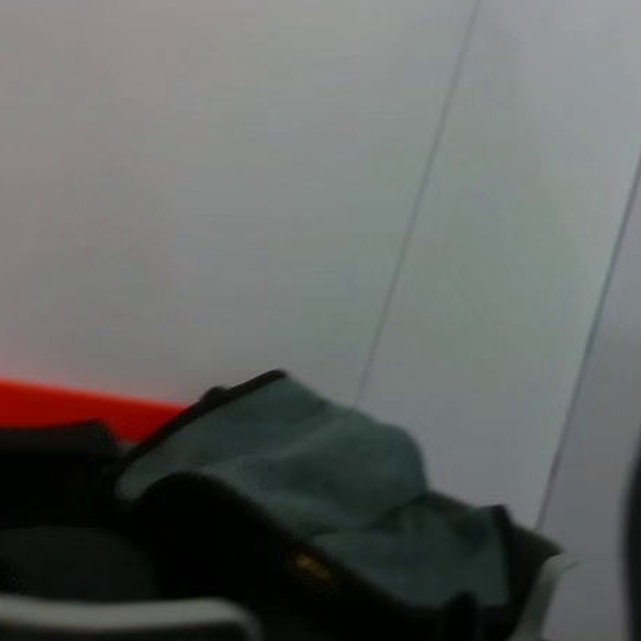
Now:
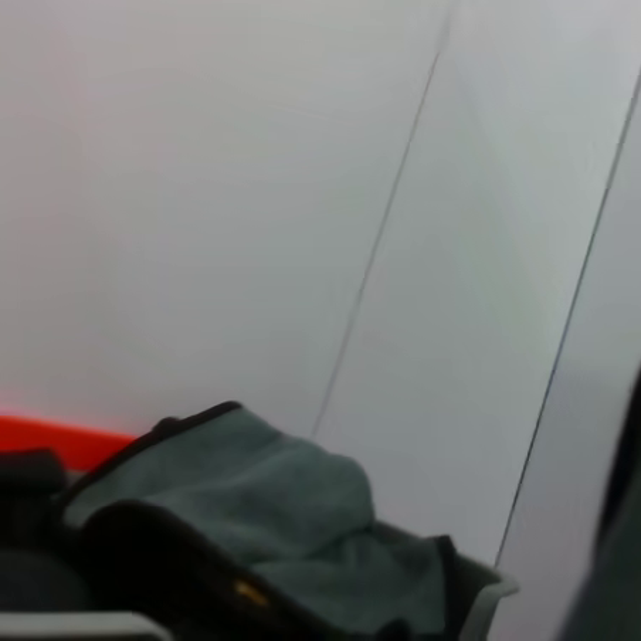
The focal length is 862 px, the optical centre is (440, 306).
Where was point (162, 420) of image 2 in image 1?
[210, 389]
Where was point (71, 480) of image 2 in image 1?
[122, 451]
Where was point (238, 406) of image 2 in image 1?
[283, 375]
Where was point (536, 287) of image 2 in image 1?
[576, 246]
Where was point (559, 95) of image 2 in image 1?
[599, 47]
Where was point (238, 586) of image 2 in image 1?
[300, 559]
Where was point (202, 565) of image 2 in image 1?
[262, 538]
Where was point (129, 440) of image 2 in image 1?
[179, 410]
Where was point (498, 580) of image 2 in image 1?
[559, 551]
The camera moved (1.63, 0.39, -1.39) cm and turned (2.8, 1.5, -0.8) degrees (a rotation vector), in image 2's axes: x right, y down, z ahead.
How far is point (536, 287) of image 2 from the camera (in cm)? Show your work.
In image 1: (576, 246)
Lens distortion: small
With the camera's turn undone = (576, 246) rotated by (-2.8, -1.5, 0.8) degrees = (553, 290)
Disparity in x = 553 − 536 = 17 px
Pixels from centre = 553 − 440 = 113 px
Depth = (focal length × move right − pixels from centre × move ahead) / disparity = (862 × 1.63 − 113 × (-1.39)) / 17 = (1405.06 − (-157.07)) / 17 = 1562.13 / 17 = 91.9 cm
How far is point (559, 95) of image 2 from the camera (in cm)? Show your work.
In image 1: (599, 47)
Lens distortion: small
With the camera's turn undone = (599, 47) rotated by (-2.8, -1.5, 0.8) degrees = (577, 95)
Disparity in x = 577 − 559 = 18 px
Pixels from centre = 577 − 440 = 137 px
Depth = (focal length × move right − pixels from centre × move ahead) / disparity = (862 × 1.63 − 137 × (-1.39)) / 18 = (1405.06 − (-190.43)) / 18 = 1595.49 / 18 = 88.6 cm
